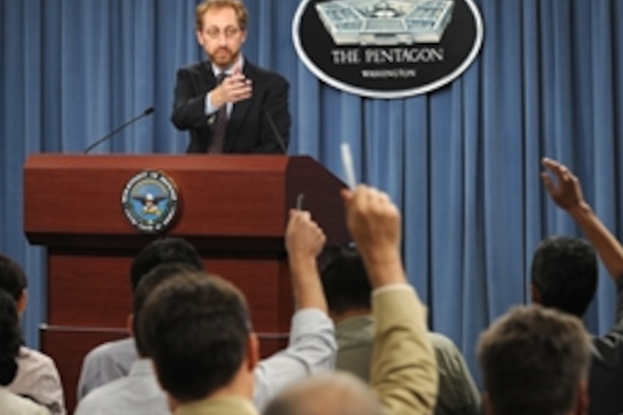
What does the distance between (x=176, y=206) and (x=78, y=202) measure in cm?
39

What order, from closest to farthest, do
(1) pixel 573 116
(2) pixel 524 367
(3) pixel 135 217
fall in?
(2) pixel 524 367, (3) pixel 135 217, (1) pixel 573 116

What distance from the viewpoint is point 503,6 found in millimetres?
11492

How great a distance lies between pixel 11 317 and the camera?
200 inches

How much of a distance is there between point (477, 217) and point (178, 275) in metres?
7.85

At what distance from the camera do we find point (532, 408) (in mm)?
3354

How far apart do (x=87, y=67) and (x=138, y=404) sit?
8106 millimetres

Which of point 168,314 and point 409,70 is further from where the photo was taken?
point 409,70

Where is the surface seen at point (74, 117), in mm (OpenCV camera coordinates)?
(-1355, -514, 12249)

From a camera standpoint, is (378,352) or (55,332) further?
(55,332)

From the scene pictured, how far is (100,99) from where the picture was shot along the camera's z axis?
12.2 metres

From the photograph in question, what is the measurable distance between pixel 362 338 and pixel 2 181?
7.43 meters

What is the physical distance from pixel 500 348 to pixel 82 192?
12.7ft

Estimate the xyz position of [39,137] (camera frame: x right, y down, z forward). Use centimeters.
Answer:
(-156, -40, 1234)

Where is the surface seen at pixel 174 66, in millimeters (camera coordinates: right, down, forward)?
(-768, -791, 12060)

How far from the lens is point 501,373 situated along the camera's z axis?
3455 millimetres

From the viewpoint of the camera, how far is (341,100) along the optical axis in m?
11.8

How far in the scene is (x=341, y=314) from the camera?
5.47 metres

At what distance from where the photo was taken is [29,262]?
40.3 ft

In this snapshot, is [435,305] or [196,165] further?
[435,305]

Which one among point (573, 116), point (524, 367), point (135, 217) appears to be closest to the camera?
point (524, 367)

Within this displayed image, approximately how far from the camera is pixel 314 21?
38.7 ft

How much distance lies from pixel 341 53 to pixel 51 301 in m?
4.83
